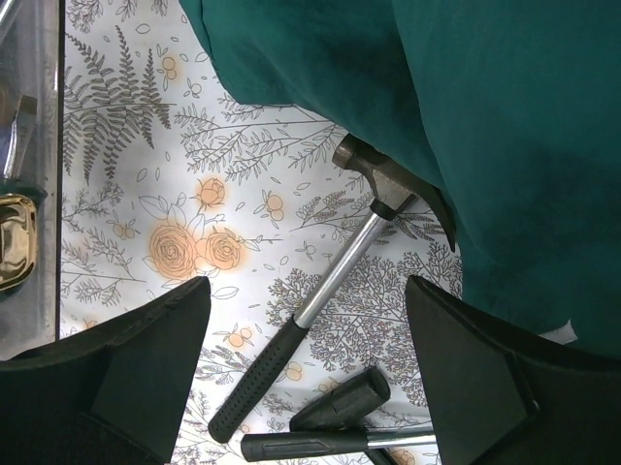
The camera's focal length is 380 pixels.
How much approach distance remains between the fingertips and the hammer at (395,186)? Reply in plain English. Answer: Still 0.065 m.
How far do the fingertips need to slide left or right to match up with the hammer at (395,186)? Reply in plain English. Answer: For the hammer at (395,186): 0.044 m right.
